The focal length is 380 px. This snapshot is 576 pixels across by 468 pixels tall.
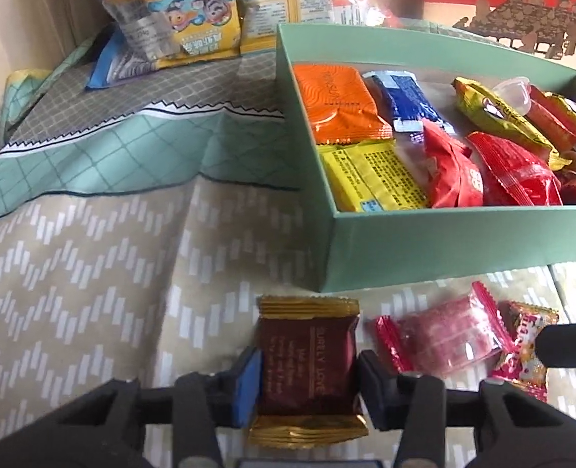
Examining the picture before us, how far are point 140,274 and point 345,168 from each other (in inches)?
5.13

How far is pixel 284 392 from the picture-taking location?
13.3 cm

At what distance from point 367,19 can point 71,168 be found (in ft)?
1.119

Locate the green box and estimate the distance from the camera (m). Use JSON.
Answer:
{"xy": [506, 257], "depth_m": 0.184}

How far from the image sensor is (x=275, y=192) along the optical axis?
0.757 feet

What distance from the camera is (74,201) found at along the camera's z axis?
0.229 metres

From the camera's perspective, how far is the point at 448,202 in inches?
7.60

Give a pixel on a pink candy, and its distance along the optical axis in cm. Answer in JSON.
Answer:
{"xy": [442, 338], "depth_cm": 15.6}

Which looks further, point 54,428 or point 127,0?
point 127,0

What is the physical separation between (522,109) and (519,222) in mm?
210

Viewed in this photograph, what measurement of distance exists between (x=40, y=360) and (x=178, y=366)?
84mm

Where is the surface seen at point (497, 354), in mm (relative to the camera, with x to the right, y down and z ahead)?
(107, 60, 163)

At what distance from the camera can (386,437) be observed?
0.454 ft

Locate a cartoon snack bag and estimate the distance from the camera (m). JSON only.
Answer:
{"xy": [187, 18], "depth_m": 0.324}

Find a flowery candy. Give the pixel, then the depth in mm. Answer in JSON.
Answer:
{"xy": [523, 343], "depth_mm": 157}

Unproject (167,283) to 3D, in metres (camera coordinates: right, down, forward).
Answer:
(-0.060, 0.024, 0.179)

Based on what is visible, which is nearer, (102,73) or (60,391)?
(60,391)

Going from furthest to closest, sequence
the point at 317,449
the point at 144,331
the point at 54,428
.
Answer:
the point at 144,331 > the point at 317,449 > the point at 54,428

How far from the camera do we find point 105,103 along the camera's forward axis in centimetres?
31.9

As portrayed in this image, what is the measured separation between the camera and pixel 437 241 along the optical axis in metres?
0.163

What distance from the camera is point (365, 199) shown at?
0.198 m
